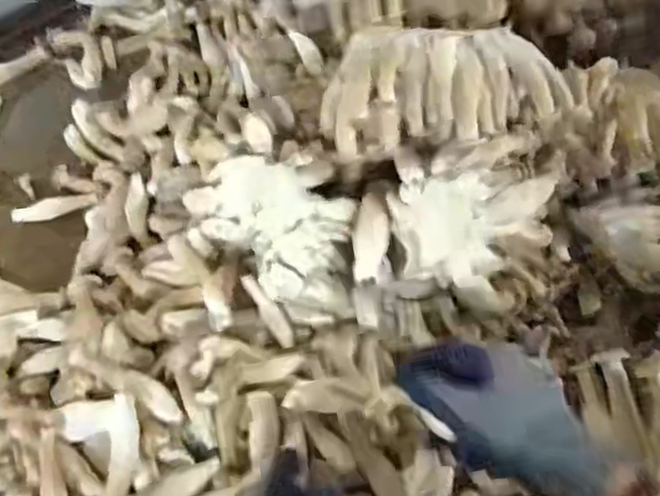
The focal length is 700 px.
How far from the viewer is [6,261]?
0.638m

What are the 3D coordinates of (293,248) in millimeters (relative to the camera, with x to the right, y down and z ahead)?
(-27, 0, 523)

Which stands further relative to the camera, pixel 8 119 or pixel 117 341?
pixel 8 119

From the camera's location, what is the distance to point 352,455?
1.708ft

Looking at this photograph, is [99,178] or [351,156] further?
[99,178]

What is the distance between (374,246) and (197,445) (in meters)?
0.201

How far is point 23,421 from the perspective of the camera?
0.515 metres

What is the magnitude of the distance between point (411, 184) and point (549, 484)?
232mm

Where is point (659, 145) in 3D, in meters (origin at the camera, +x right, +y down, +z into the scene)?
(0.264, -0.082, 0.564)

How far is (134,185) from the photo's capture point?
635mm

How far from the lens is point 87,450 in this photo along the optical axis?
1.728 feet

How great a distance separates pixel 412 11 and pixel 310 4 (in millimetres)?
124

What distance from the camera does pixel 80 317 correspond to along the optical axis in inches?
22.90

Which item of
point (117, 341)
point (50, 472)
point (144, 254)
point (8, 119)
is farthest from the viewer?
point (8, 119)

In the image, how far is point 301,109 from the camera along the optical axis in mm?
600

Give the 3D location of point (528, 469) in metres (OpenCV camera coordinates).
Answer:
(0.110, 0.123, 0.392)

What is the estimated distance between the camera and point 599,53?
27.15 inches

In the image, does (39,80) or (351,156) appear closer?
(351,156)

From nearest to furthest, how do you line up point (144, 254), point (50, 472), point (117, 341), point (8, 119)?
point (50, 472)
point (117, 341)
point (144, 254)
point (8, 119)

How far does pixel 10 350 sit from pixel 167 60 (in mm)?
318

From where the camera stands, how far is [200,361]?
550mm

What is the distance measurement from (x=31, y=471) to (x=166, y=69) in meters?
0.398

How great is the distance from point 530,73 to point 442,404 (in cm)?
25.5
